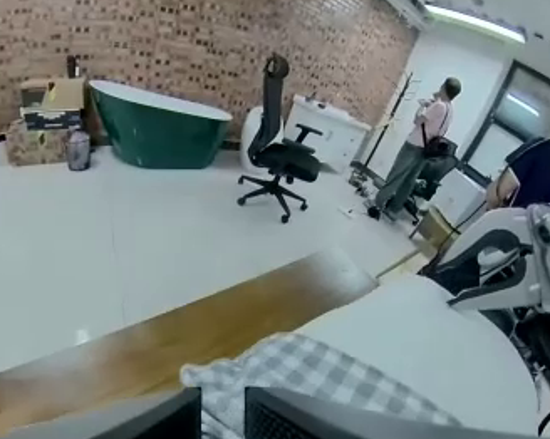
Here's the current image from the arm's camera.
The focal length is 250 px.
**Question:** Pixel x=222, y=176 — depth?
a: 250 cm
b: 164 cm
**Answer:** a

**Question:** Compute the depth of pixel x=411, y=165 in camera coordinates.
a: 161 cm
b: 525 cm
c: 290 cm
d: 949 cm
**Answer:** c

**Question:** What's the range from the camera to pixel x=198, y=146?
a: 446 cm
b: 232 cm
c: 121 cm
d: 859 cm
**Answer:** b

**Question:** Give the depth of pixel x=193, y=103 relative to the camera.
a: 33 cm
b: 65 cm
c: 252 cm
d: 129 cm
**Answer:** c

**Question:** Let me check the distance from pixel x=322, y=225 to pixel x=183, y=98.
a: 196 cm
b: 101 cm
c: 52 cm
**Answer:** a

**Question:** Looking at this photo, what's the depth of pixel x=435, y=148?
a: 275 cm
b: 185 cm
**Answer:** a

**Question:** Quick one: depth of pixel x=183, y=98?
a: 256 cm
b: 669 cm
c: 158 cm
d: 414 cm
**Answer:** a

